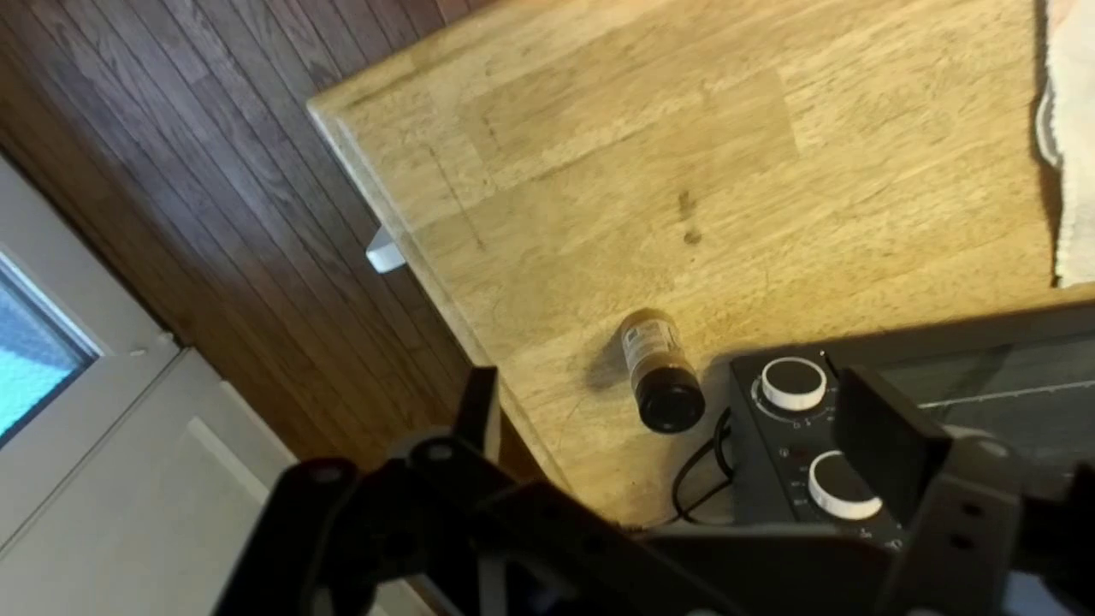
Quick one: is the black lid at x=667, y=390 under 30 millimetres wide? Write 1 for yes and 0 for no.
0
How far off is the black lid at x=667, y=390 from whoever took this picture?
40.3 centimetres
